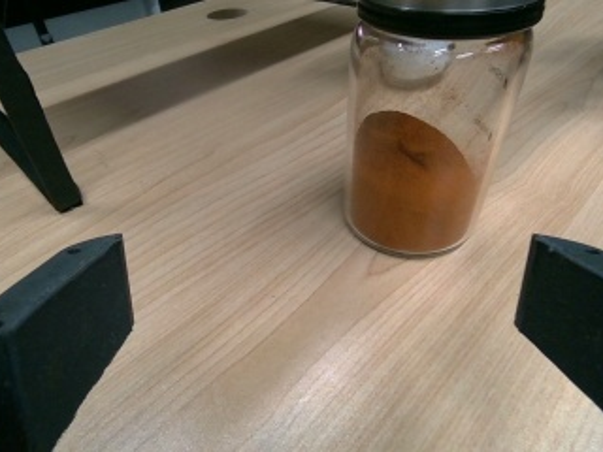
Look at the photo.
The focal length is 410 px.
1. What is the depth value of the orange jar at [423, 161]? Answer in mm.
About 138 mm.
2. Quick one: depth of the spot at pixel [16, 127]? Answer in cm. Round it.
About 16 cm.
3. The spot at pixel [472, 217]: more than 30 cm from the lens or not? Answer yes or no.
No.
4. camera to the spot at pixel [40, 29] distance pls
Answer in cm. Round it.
About 69 cm.
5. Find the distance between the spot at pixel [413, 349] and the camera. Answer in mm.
About 135 mm.
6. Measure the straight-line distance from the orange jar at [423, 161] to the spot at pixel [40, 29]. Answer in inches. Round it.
About 32 in.
